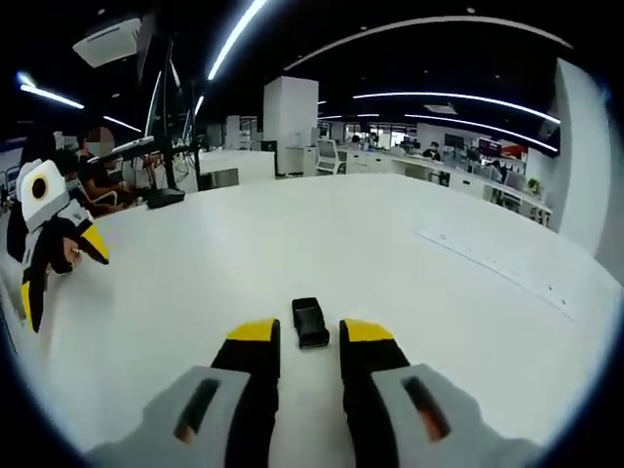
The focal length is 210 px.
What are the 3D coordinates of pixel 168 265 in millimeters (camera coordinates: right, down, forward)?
(-156, 36, 183)

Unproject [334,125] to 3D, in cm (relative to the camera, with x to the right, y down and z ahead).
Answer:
(64.5, -301.7, 518.4)

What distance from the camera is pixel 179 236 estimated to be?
0.246 metres

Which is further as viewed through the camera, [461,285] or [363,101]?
[363,101]

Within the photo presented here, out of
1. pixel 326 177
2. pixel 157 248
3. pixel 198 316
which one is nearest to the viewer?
pixel 198 316

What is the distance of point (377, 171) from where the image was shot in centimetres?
251.4

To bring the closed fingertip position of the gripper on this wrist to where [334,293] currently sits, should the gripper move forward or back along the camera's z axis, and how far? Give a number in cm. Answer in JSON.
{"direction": "forward", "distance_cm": 3.5}

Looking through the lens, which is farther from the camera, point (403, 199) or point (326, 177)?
point (326, 177)

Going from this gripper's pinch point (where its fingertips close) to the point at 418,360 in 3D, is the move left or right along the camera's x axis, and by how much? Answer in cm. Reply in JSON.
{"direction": "right", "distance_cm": 5.6}

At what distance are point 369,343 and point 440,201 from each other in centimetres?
50.8

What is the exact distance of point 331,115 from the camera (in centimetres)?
520.0

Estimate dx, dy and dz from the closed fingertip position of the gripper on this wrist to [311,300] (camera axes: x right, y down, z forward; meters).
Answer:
(-0.012, -0.007, 0.014)

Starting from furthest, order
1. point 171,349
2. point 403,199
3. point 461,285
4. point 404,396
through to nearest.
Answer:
point 403,199
point 461,285
point 171,349
point 404,396

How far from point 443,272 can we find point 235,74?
17.802ft

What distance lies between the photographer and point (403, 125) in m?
4.778

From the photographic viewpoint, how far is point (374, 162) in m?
2.512

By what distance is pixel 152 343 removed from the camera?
0.315 ft

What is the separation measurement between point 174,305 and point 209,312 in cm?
3.5

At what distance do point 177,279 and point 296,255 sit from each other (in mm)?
125

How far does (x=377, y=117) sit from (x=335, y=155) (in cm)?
317.8

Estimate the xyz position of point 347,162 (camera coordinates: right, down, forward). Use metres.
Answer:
(0.530, -1.050, 2.901)

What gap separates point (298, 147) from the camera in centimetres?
386.2

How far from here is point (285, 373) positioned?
9.6 centimetres

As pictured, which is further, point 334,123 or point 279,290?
point 334,123

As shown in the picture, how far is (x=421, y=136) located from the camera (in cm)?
477.9

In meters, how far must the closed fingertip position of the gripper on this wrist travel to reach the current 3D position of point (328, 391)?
0.051

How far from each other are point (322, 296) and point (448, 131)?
6485mm
